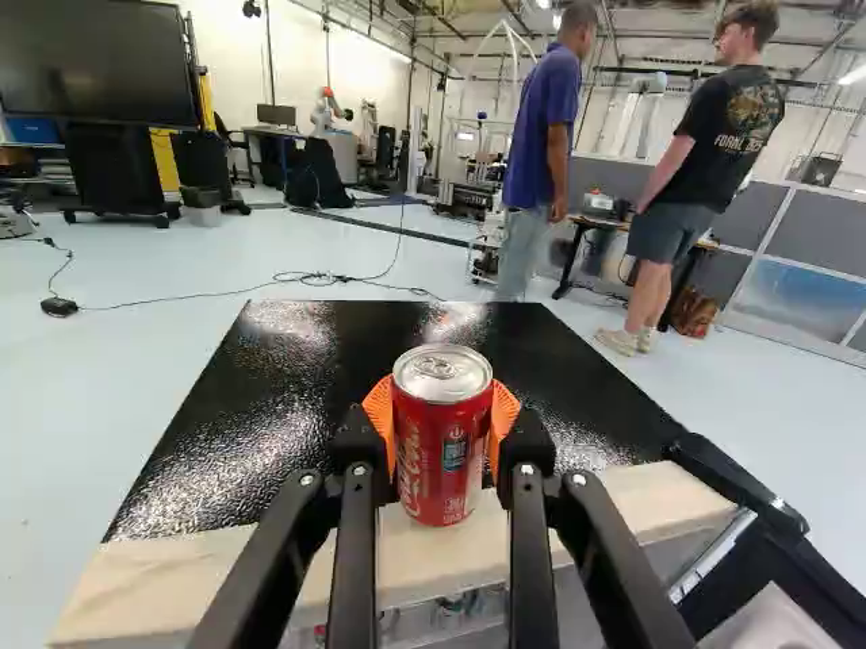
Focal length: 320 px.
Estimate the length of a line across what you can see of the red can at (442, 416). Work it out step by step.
Real span ≈ 10.9 cm
Edge pixels: (442, 344), (442, 525)
Span in pixels = 525 - 344 = 181 px
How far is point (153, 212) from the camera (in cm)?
323.0
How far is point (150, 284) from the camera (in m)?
2.15
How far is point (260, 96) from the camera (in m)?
5.69
